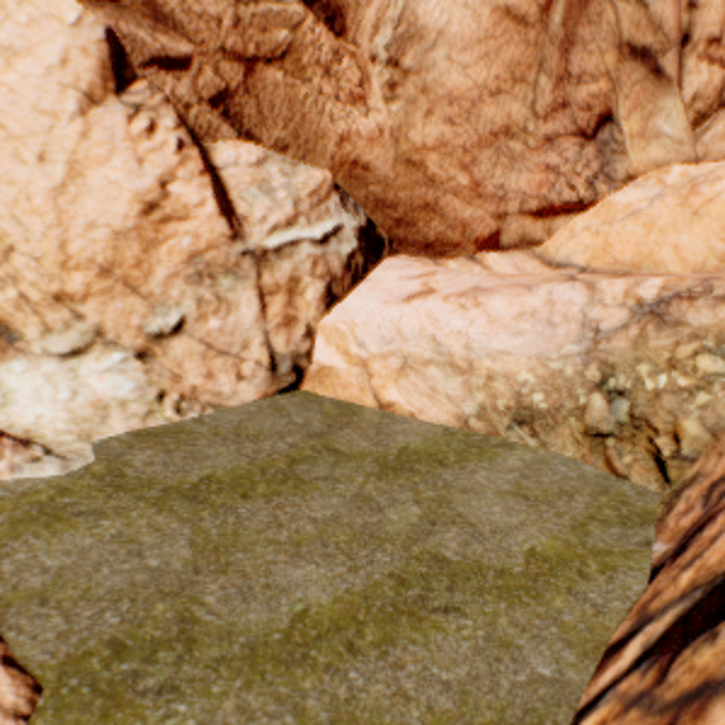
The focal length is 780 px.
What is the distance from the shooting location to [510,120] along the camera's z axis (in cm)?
1462

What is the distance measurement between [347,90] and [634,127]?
619 centimetres

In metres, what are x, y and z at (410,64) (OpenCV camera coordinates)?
(0.91, -5.10, 14.00)

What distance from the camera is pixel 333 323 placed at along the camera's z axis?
1356 cm

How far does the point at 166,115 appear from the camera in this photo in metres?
13.6

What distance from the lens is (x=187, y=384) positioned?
40.4ft

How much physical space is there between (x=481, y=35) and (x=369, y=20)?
1947 millimetres

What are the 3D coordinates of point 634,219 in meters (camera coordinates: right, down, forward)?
(5.32, -2.73, 15.00)

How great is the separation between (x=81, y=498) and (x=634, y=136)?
12.8 metres

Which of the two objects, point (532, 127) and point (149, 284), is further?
point (532, 127)

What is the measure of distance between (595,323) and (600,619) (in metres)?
5.11

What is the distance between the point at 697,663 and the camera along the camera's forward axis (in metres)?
5.51

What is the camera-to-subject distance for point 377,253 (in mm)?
15451

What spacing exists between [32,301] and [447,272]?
704 centimetres

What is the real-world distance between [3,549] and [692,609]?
697cm

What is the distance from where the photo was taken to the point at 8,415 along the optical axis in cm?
1099

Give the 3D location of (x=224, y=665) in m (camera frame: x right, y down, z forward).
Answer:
(-1.25, 2.82, 7.05)

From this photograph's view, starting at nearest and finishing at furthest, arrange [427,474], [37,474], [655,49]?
[37,474] → [427,474] → [655,49]

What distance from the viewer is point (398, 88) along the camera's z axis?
14.1 m

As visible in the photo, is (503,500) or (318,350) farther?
(318,350)

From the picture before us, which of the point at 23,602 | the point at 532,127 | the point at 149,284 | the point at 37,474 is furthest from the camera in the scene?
the point at 532,127

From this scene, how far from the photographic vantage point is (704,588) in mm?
6631

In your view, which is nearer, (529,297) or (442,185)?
(529,297)
